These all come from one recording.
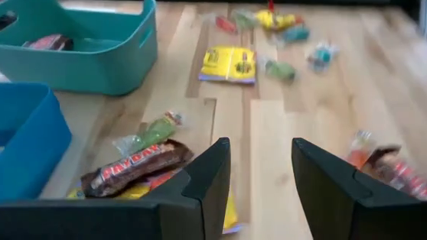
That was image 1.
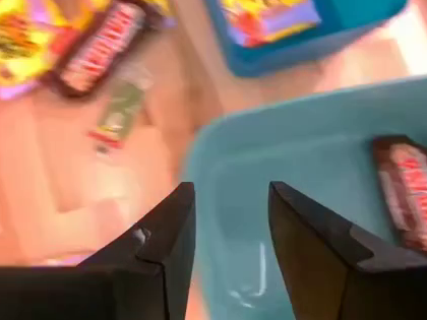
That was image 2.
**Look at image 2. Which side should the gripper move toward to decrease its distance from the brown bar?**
right

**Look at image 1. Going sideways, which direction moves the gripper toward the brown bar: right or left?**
left

